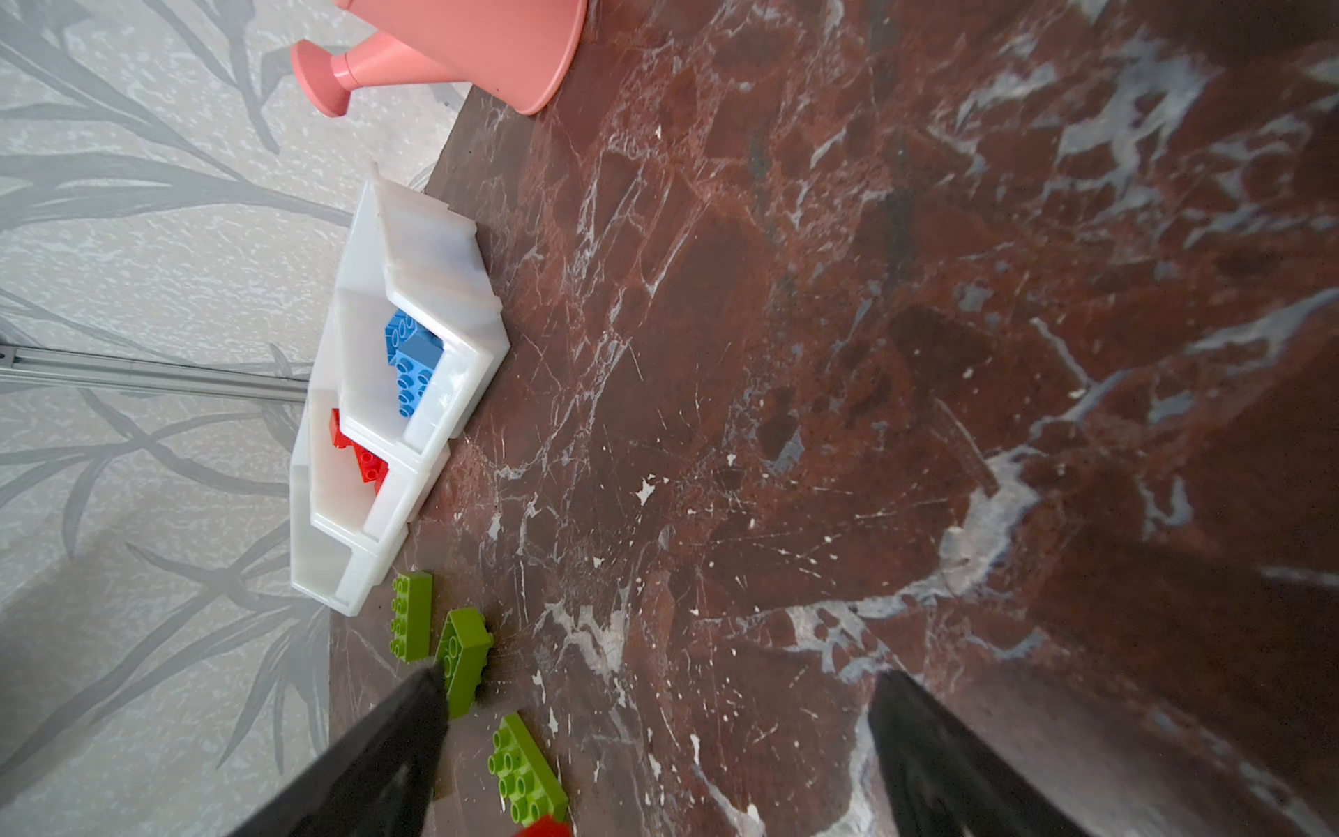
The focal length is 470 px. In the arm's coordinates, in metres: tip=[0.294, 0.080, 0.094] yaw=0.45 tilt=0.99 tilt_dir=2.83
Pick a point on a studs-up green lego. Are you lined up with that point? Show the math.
Studs-up green lego: at (527, 786)
Where the gripper would land, going straight down: (843, 617)
Offset right in the image ≈ -0.175 m
Offset up in the image ≈ -0.107 m
Image right, in the arm's axes = (cos(yaw), sin(yaw)) = (cos(0.45), sin(0.45)) = (0.900, 0.435)
Image up, in the arm's axes = (-sin(yaw), cos(yaw)) = (-0.435, 0.900)
Move = offset right * image right + offset up * image up = -0.175 * (0.900, 0.435) + (-0.107) * (-0.435, 0.900) = (-0.111, -0.172) m
Target = tip + move = (0.294, 0.080) + (-0.111, -0.172) = (0.183, -0.092) m
Distance to move = sqrt((-0.111)^2 + (-0.172)^2) = 0.205 m
Lined up (within 0.02 m)? 0.205 >= 0.02, so no
